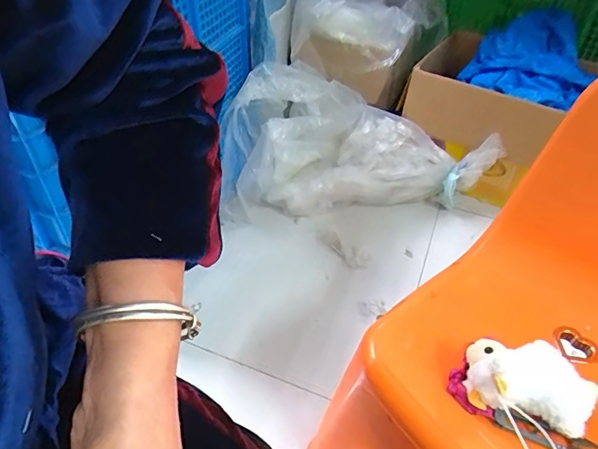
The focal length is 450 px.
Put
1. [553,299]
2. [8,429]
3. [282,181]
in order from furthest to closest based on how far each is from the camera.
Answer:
[282,181] > [553,299] > [8,429]

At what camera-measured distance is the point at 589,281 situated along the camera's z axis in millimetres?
546

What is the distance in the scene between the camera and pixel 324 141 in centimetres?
101.8

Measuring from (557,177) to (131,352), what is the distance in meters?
0.527

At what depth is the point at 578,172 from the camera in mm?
529

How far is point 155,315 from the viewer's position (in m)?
0.238

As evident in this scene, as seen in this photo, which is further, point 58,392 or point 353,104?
point 353,104

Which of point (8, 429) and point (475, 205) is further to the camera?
point (475, 205)

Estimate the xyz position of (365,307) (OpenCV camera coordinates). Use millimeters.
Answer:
(135, 167, 913)

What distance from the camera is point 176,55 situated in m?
0.282

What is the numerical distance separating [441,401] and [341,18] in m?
0.950

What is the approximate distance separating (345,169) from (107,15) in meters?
0.829

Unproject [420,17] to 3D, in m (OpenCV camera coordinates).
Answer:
(0.301, -0.512, 1.116)

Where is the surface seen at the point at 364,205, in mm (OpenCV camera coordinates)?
(163, -49, 1128)

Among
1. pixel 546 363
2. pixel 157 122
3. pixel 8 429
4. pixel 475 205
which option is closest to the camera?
pixel 8 429

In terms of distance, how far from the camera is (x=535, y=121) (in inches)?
39.24

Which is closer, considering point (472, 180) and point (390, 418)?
point (390, 418)

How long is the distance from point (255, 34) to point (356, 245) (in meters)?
0.513

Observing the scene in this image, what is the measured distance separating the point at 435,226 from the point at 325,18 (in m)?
0.570

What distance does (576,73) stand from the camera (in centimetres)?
100.0

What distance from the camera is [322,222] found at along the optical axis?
42.62 inches

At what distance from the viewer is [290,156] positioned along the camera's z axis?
1.002 meters

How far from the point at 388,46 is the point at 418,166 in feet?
1.046
